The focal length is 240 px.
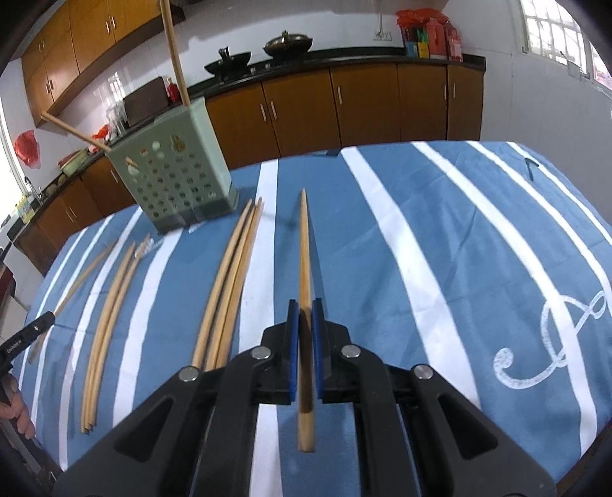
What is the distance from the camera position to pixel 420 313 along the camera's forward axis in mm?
150

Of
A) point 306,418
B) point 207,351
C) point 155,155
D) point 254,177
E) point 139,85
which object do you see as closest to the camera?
point 306,418

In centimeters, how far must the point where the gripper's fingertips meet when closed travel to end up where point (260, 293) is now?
7.3

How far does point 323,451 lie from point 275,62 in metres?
1.664

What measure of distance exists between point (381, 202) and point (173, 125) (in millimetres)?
240

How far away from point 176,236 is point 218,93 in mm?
1173

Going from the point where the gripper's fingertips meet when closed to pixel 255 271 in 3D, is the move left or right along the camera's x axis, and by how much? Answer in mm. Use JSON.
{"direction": "left", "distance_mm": 46}

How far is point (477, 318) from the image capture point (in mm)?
134

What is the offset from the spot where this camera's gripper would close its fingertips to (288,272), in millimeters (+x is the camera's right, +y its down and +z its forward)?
(-15, -17, 73)

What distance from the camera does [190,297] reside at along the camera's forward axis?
20.1 cm

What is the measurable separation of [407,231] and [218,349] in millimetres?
194

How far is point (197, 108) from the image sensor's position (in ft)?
0.647

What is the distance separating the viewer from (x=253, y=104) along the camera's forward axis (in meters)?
1.109

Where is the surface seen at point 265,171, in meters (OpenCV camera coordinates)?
(-0.062, -0.124, 0.353)

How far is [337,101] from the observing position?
3.775ft

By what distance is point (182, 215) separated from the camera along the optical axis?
279 mm

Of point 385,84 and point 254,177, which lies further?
point 385,84

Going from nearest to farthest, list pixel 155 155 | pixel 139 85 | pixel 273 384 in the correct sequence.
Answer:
pixel 273 384, pixel 155 155, pixel 139 85

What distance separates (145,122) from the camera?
3.462ft

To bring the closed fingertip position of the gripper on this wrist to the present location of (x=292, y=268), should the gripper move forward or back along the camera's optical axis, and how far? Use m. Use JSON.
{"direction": "forward", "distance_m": 0.074}

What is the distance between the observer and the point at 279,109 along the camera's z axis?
1.154 metres

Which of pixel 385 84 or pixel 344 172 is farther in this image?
pixel 385 84

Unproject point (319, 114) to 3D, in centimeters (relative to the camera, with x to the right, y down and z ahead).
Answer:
(8.4, -78.3, 119.8)

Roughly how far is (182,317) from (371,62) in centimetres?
146.2

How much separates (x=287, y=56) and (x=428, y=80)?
902mm

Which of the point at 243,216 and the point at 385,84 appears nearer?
the point at 243,216

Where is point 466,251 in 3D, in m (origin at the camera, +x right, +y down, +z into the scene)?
(0.146, 0.002, 0.177)
